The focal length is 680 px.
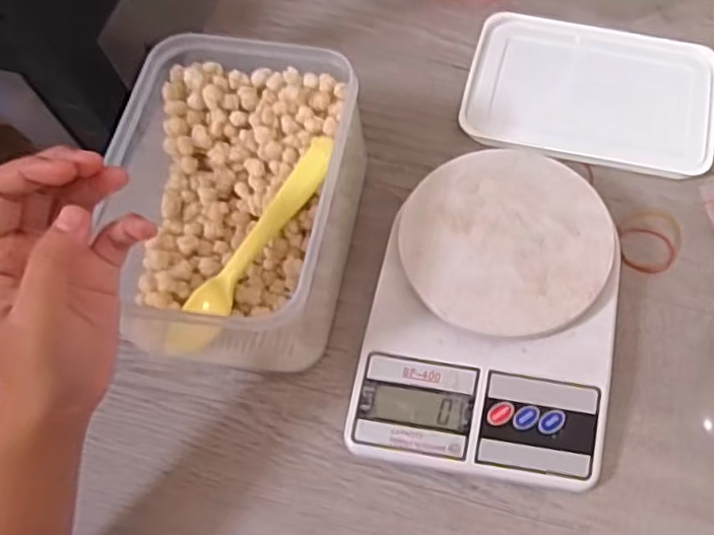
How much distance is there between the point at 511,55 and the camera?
0.546m

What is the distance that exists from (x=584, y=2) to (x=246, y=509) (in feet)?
1.546

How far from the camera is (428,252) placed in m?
0.429

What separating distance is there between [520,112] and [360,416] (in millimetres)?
269

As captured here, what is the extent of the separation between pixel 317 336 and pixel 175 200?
0.437ft

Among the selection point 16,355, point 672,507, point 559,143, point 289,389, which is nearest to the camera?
point 16,355

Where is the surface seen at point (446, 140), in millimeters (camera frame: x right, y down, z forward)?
(70, -94, 514)

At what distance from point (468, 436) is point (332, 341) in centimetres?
11.1

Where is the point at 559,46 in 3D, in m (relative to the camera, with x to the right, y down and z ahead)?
(0.167, -0.179, 0.546)

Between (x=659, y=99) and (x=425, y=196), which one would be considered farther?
(x=659, y=99)

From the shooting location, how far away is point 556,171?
44.5cm

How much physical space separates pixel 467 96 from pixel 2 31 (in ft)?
1.016

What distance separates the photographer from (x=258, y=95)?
0.469m

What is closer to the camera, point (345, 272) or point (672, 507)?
point (672, 507)

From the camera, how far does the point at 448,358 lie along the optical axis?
1.344 ft

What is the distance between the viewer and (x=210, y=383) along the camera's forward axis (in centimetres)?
44.6

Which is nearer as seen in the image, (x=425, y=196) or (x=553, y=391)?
(x=553, y=391)

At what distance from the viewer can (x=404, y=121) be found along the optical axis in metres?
0.521

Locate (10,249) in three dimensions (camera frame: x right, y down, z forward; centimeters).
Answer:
(-14.6, -0.6, 33.4)

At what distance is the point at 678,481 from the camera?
0.371 m

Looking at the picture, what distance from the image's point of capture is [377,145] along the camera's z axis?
1.667ft

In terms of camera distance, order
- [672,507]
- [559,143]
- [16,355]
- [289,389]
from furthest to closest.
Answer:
[559,143], [289,389], [672,507], [16,355]

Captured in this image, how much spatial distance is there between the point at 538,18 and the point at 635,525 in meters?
0.409
